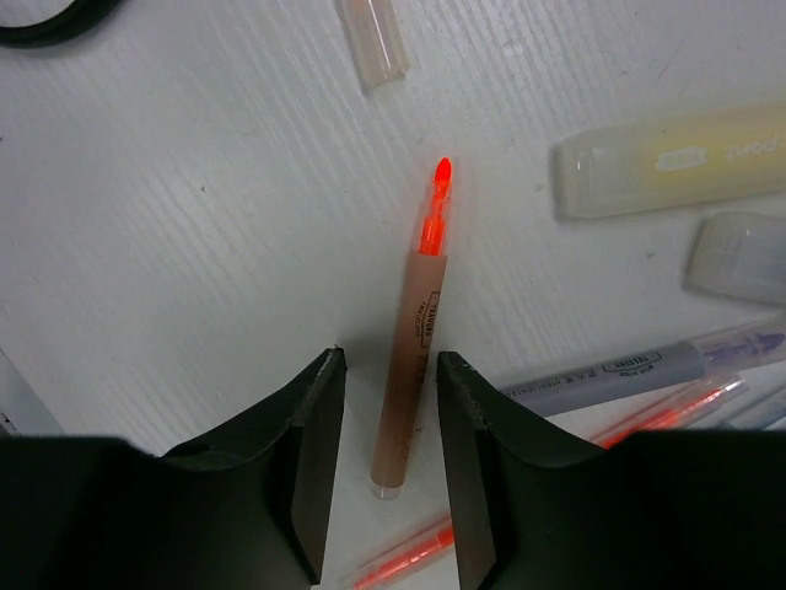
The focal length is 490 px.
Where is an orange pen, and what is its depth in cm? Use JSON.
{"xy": [418, 309], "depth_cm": 14.3}
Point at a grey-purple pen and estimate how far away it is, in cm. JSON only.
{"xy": [639, 361], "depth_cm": 14.6}
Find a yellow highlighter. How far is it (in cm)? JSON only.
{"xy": [669, 161], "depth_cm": 12.4}
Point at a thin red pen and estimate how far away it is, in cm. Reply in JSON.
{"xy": [663, 412], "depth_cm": 15.1}
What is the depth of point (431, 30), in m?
0.128
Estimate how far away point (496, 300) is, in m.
0.146
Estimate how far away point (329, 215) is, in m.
0.140
